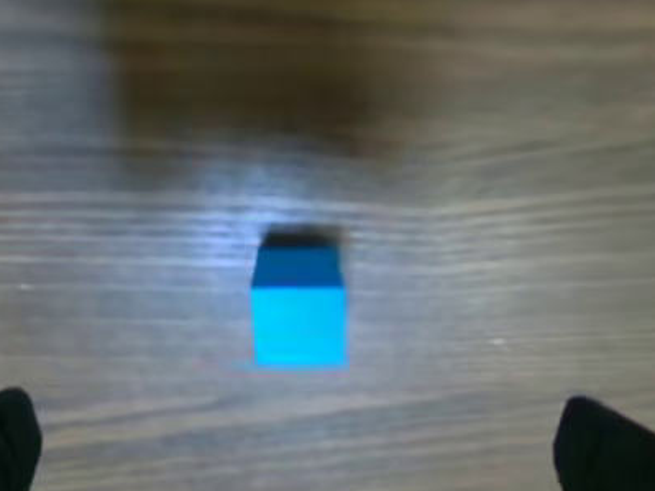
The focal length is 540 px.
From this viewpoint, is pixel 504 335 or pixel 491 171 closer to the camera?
pixel 491 171

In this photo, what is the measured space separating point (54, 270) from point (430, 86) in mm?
128

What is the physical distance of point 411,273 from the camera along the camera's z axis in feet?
0.567

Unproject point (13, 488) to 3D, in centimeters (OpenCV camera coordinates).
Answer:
(-5.1, 4.0, 8.4)

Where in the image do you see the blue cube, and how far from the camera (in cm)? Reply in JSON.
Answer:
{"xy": [299, 316], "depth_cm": 14.8}

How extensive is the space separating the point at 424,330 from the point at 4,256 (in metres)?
0.139

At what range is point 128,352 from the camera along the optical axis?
0.182m

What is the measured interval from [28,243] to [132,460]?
0.311 ft

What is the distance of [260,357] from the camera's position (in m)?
0.153

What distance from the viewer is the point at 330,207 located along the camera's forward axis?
0.163 m

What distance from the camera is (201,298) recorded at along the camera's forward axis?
174 millimetres

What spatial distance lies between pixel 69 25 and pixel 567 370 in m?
0.190

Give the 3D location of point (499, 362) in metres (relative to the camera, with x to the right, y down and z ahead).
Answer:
(0.059, 0.041, 0.189)

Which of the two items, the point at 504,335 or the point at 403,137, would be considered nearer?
the point at 403,137

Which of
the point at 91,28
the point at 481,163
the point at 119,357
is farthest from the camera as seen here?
the point at 119,357

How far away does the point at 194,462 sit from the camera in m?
0.204

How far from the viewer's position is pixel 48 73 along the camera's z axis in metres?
0.143

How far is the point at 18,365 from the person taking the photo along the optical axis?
18.2cm
